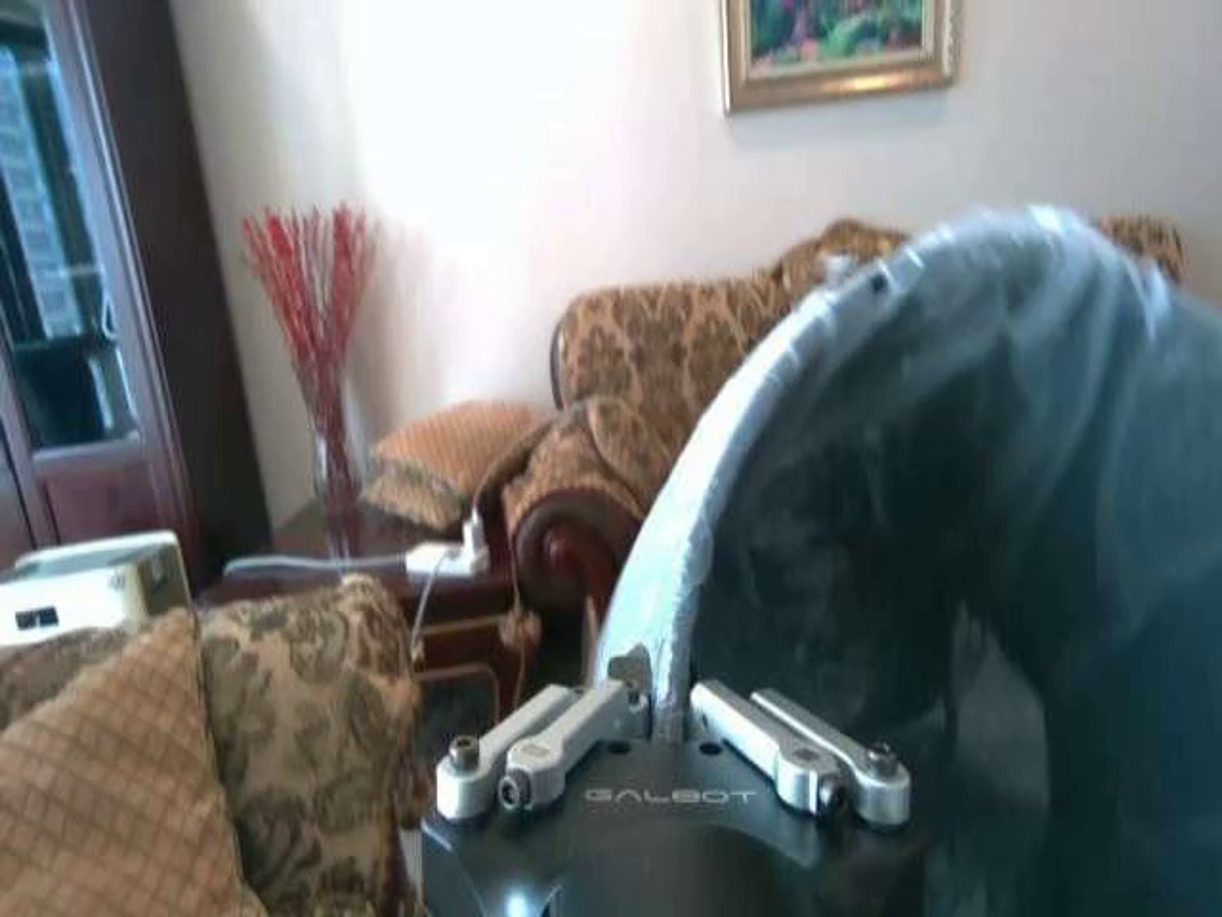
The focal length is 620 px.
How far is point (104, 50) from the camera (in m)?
1.646
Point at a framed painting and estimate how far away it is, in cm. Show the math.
Pixel: (795, 52)
Edges: (724, 56), (957, 56)
Apparent span = 957 - 724 = 233 px
True span ≈ 80.6 cm
Distance from the camera = focal length · true span / apparent span = 620 · 80.6 / 233 = 214.5 cm
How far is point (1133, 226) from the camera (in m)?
1.928
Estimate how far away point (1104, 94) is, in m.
2.150
